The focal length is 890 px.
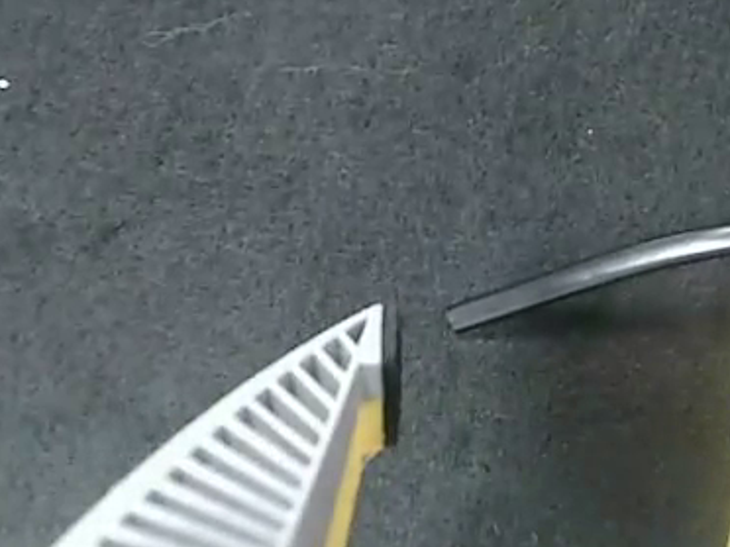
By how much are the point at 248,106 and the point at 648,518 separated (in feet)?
0.343

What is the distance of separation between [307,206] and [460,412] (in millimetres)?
47

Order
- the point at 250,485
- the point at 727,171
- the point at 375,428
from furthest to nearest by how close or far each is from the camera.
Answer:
the point at 727,171, the point at 375,428, the point at 250,485

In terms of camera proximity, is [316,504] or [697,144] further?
[697,144]

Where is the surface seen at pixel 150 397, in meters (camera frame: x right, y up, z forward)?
(-0.039, -0.023, 0.172)

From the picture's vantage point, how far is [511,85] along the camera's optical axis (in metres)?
0.164

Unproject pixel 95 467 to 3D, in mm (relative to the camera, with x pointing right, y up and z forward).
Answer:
(-49, -35, 173)

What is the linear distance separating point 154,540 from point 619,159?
0.107 meters

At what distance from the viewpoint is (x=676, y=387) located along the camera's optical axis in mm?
156

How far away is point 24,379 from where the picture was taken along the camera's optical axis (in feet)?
0.579

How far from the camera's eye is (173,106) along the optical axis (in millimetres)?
175

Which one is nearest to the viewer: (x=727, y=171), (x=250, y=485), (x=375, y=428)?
(x=250, y=485)

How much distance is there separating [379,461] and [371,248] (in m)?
0.038

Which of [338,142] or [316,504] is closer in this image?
[316,504]

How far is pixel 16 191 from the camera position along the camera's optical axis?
179 mm

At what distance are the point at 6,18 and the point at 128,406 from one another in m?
0.081

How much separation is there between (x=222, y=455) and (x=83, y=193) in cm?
9.3

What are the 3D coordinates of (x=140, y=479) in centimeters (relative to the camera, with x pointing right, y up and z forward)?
(-2.3, -2.1, 9.8)

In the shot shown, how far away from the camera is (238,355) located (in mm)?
170

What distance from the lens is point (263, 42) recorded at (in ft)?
0.566

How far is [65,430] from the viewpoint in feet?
0.572

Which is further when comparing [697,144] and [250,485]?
[697,144]

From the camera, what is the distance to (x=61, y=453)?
0.572 ft
